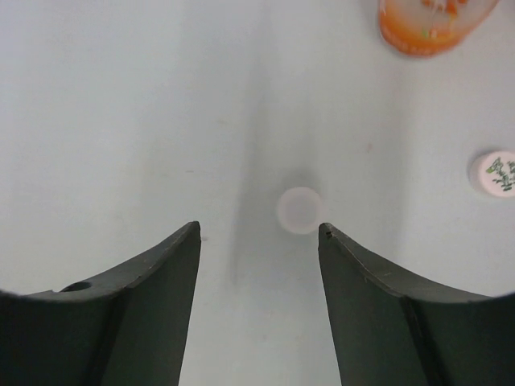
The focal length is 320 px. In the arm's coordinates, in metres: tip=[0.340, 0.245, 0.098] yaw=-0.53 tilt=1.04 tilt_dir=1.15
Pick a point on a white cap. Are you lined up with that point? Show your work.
White cap: at (299, 205)
Spot straight below the gripper: (281, 234)
Gap right in the image ~ 0.015 m
Gap up in the image ~ 0.020 m
Image right, in the arm's axes = (cos(yaw), sin(yaw)) = (cos(-0.53), sin(-0.53)) = (0.863, -0.506)
Image up, in the arm's axes = (-sin(yaw), cos(yaw)) = (0.506, 0.863)
Move = gap right * image right + gap up * image up = 0.015 * (0.863, -0.506) + 0.020 * (0.506, 0.863) = (0.023, 0.010) m
Target = tip + move = (0.340, 0.245) + (0.023, 0.010) = (0.363, 0.255) m
Distance to move = sqrt(0.023**2 + 0.010**2) = 0.025 m
Lined up (within 0.02 m)? 0.025 >= 0.02, so no
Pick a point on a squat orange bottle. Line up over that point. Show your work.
Squat orange bottle: at (419, 27)
Spot straight below the gripper: (281, 234)
Gap right in the image ~ 0.093 m
Gap up in the image ~ 0.123 m
Image right, in the arm's axes = (cos(yaw), sin(yaw)) = (cos(-0.53), sin(-0.53)) = (0.863, -0.506)
Image up, in the arm's axes = (-sin(yaw), cos(yaw)) = (0.506, 0.863)
Move = gap right * image right + gap up * image up = 0.093 * (0.863, -0.506) + 0.123 * (0.506, 0.863) = (0.142, 0.059) m
Target = tip + move = (0.340, 0.245) + (0.142, 0.059) = (0.482, 0.304) m
Distance to move = sqrt(0.142**2 + 0.059**2) = 0.154 m
Already lined up (within 0.02 m)? 0.154 >= 0.02, so no
